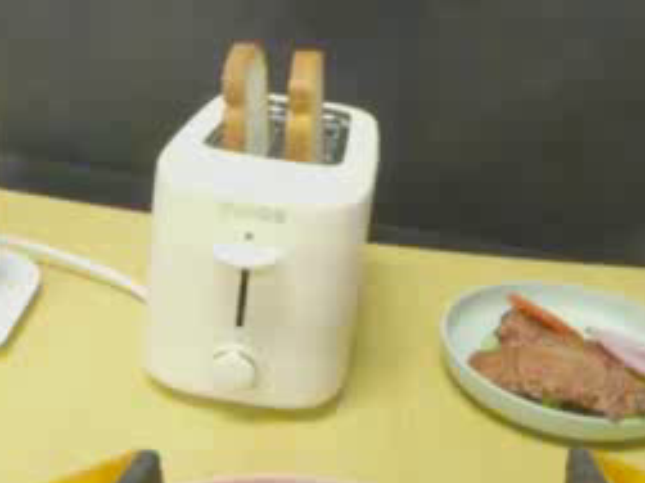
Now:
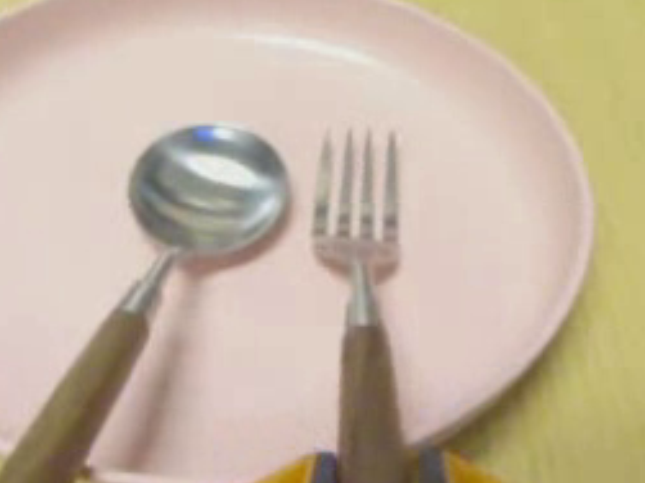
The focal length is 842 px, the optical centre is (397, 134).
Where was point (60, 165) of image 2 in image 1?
out of view
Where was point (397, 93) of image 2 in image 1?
out of view
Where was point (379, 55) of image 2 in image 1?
out of view
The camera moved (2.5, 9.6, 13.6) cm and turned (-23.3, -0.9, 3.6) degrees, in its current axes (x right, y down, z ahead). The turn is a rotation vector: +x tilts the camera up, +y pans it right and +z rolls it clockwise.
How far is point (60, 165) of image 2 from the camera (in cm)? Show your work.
Same point in image 1: out of view, so can't triangulate
Depth by eye ≈ 24.0 cm
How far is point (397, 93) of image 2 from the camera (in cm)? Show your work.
Same point in image 1: out of view, so can't triangulate
Depth by eye ≈ 28.7 cm
